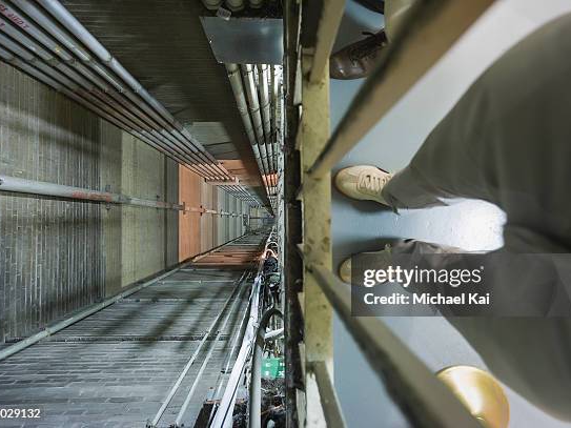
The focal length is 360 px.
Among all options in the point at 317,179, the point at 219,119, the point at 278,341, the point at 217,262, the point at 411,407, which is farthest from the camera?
the point at 217,262

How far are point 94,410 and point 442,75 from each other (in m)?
3.71

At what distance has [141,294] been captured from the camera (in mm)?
6600

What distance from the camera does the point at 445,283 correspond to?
1.25 meters

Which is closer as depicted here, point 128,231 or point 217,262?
point 128,231

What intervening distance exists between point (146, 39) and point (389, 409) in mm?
4305

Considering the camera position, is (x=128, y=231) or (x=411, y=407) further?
(x=128, y=231)

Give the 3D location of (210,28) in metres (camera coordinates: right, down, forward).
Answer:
(-0.64, -1.58, 3.09)

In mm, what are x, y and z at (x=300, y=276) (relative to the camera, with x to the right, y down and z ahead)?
(59, 246, 1421)

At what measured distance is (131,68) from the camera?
15.5 ft

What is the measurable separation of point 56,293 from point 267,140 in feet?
14.2

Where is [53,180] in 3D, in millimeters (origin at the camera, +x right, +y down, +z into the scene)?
(-3036, -440, 4769)

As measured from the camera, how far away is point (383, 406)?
7.36 ft

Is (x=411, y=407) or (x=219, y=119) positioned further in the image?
(x=219, y=119)

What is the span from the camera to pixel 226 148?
28.7 ft

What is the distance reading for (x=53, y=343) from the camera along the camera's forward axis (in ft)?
14.2

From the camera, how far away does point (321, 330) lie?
1118 millimetres

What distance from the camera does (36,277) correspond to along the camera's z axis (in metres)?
4.42

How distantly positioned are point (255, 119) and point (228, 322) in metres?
3.06

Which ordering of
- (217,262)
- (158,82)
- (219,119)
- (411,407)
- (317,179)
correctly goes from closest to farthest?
(411,407) → (317,179) → (158,82) → (219,119) → (217,262)

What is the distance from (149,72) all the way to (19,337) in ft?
11.7

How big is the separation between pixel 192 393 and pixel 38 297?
2.61m

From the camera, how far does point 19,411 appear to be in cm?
303
